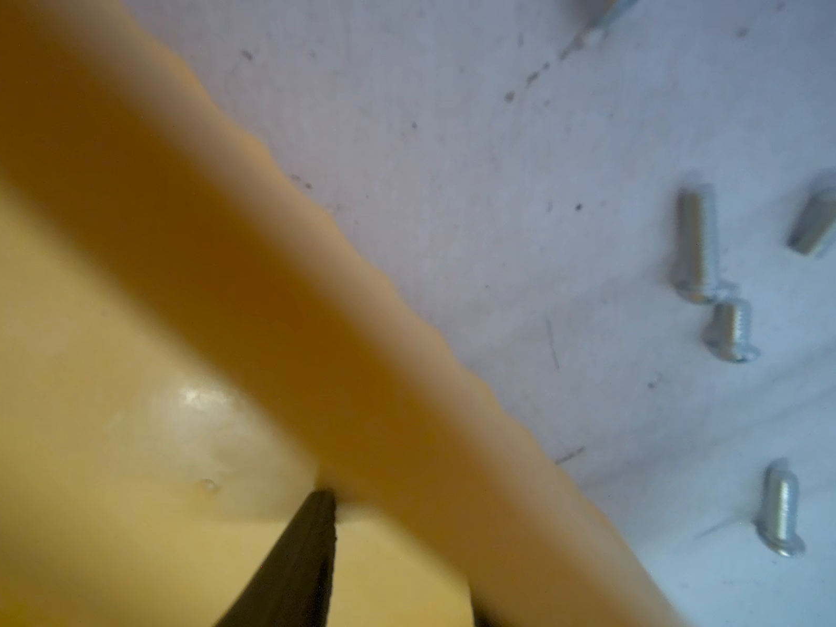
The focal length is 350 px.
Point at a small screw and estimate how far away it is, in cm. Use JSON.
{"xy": [728, 329], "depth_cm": 9.0}
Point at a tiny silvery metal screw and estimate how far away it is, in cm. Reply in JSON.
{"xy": [777, 517], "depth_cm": 10.7}
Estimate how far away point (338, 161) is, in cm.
7.5
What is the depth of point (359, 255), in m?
0.085
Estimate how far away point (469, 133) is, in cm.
7.4
